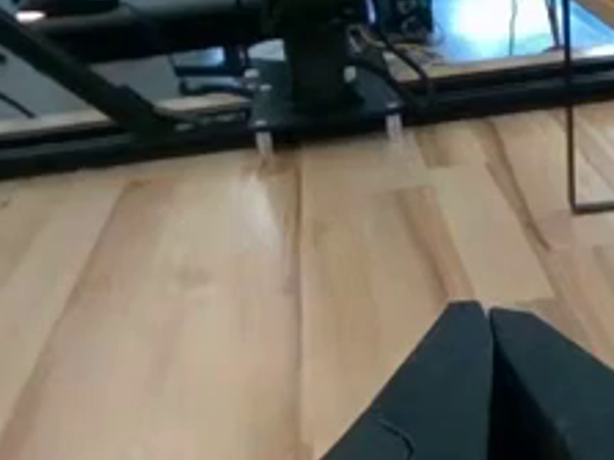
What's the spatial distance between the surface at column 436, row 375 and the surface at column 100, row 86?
683 mm.
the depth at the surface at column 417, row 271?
505 mm.
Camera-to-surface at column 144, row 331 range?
492 mm.
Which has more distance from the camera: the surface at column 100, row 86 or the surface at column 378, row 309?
The surface at column 100, row 86.
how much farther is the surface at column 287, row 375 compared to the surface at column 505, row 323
331 mm.
